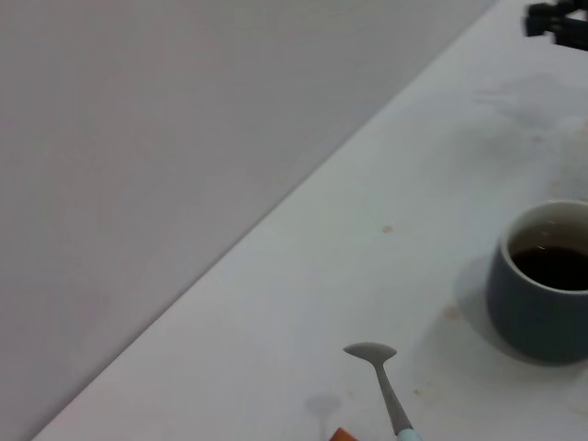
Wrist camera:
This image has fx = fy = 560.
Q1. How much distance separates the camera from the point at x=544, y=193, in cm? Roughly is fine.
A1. 51 cm.

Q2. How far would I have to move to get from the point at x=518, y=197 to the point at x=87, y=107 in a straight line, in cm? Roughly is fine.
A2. 37 cm.

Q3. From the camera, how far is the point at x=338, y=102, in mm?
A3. 564 mm.

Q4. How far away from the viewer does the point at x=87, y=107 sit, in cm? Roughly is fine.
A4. 36 cm.

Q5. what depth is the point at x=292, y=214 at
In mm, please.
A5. 554 mm.

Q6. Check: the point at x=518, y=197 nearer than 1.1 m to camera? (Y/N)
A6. Y.

